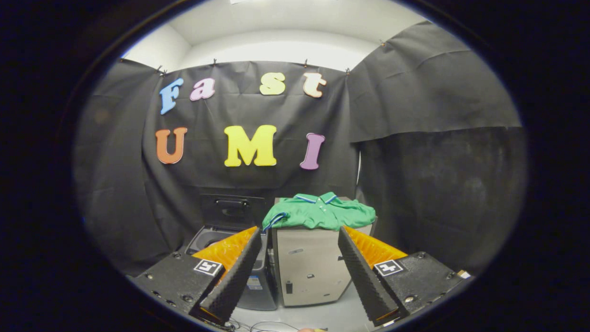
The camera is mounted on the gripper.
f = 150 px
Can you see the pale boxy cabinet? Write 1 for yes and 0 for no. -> 1
